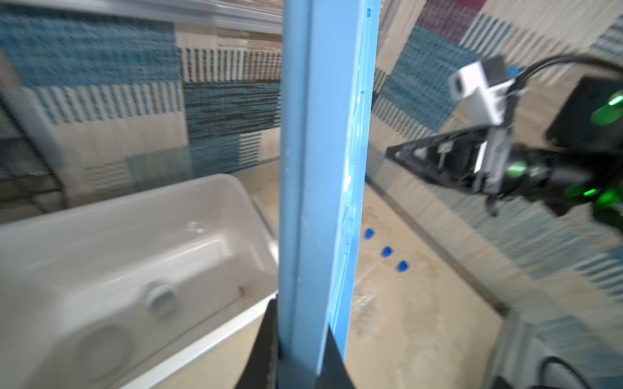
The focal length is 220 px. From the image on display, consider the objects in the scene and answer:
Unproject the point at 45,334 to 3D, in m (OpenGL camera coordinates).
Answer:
(-0.382, -0.209, -0.329)

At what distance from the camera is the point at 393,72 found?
2.189 ft

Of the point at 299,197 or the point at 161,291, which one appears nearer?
the point at 299,197

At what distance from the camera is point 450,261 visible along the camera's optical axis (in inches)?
26.31

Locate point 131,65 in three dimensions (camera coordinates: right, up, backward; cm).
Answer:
(-28.9, 19.7, -37.8)

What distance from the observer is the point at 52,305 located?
343 millimetres

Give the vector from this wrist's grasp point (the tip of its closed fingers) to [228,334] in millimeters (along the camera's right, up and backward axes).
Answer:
(-80, -107, -158)

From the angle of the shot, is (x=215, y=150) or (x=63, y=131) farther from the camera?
(x=215, y=150)

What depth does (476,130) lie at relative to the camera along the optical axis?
22.5 cm

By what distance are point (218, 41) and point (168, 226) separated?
34.9 cm

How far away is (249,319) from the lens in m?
0.267

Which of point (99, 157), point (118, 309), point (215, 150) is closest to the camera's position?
point (118, 309)

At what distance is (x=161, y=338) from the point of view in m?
0.362

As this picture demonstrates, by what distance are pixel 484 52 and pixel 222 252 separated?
731 millimetres

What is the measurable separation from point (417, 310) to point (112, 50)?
77.8cm

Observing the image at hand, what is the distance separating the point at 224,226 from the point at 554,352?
2.822 ft

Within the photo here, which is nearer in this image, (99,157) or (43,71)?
(43,71)

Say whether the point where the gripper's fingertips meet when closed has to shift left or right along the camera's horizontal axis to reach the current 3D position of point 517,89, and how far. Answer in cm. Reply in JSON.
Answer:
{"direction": "right", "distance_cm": 24.1}

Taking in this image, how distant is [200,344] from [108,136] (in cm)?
40.9

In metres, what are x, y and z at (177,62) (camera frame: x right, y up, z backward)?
(-0.230, 0.223, -0.416)

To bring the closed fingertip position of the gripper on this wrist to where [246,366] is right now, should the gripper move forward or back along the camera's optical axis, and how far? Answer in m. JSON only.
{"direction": "back", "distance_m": 0.032}

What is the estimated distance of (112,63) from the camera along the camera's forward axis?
0.360 m

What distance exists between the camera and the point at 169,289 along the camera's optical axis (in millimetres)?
413

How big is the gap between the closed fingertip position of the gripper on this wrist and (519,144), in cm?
31.6

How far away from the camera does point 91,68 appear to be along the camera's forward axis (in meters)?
0.348

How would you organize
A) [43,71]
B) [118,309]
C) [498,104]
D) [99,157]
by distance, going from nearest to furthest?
1. [498,104]
2. [43,71]
3. [118,309]
4. [99,157]

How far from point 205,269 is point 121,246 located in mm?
149
